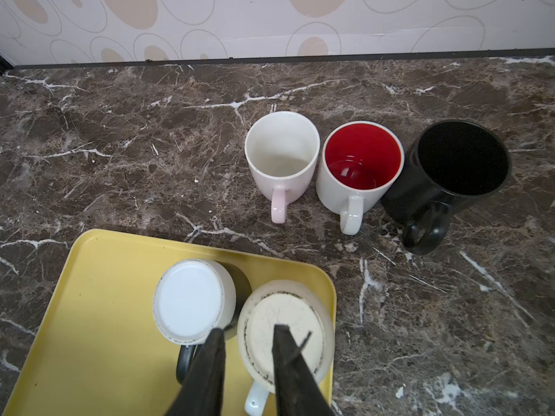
Vertical direction in the photo, the yellow tray @ (100, 363) to the red-lined mug @ (361, 163): up.
From the camera's view, relative to the all-black mug @ (456, 169), the yellow tray @ (100, 363) is on the left.
Carrying the yellow tray @ (100, 363) to the red-lined mug @ (361, 163) means a horizontal move to the right in the frame.
Sliding the yellow tray @ (100, 363) over to the all-black mug @ (456, 169) would move it in the image in this vertical direction: up.
